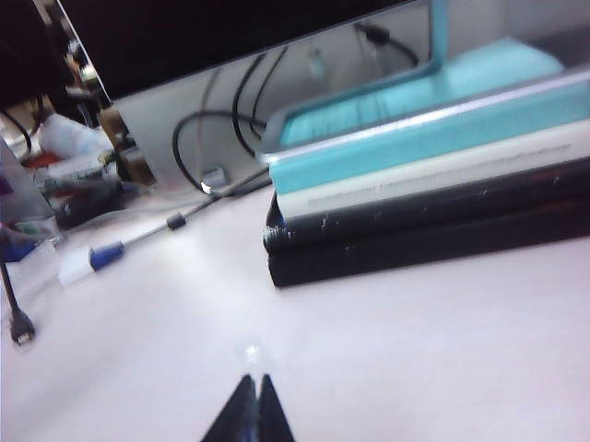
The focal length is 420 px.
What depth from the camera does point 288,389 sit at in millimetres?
278

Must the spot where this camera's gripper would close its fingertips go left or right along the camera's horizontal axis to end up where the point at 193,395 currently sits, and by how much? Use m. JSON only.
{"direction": "left", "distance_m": 0.067}

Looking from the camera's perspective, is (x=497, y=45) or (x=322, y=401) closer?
(x=322, y=401)

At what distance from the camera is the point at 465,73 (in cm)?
38.7

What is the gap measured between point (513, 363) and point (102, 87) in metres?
0.39

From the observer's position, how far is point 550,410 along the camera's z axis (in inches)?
8.50

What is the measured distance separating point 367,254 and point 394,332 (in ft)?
0.24

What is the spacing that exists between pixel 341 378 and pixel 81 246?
1.535 ft

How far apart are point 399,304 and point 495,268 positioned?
7.6cm

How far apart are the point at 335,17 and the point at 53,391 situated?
39.2 centimetres

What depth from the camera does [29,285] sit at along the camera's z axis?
0.54 meters

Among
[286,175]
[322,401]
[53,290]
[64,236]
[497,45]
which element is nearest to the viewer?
[322,401]

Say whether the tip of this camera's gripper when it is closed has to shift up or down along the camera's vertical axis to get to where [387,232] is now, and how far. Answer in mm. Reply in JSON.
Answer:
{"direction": "up", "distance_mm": 27}

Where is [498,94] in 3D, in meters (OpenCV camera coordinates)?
(0.147, -0.093, 0.314)

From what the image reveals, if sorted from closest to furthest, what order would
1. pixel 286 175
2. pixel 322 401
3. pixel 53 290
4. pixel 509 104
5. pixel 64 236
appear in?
pixel 322 401
pixel 509 104
pixel 286 175
pixel 53 290
pixel 64 236

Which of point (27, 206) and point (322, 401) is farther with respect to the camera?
point (27, 206)

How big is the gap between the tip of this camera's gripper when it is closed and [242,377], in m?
0.22

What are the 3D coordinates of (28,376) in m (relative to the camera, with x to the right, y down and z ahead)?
(-0.245, 0.141, 0.378)

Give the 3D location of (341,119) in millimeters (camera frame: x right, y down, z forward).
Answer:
(39, -95, 394)

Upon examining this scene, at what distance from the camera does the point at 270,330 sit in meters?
0.33

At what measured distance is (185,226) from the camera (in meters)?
0.54

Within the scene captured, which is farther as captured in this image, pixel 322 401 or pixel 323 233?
pixel 323 233

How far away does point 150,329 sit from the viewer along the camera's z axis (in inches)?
14.96

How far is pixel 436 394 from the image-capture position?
24.4 centimetres

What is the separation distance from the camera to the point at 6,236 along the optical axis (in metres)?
0.65

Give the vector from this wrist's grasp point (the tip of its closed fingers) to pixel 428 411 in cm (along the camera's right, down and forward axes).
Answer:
(8.1, 7.0, 14.1)

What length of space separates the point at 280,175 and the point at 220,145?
25.8 cm
